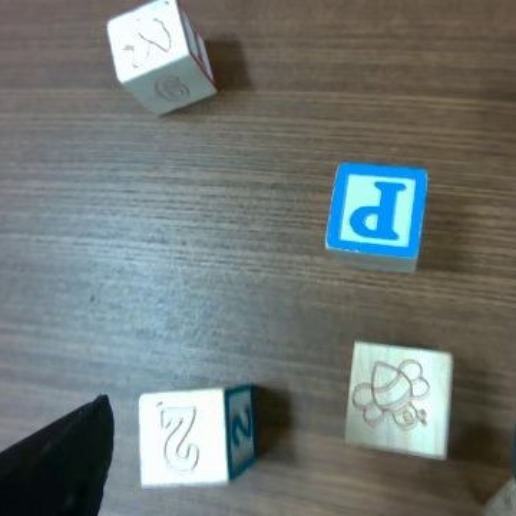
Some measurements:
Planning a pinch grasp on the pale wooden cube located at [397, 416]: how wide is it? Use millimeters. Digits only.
30
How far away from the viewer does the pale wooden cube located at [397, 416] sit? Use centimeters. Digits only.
13.9
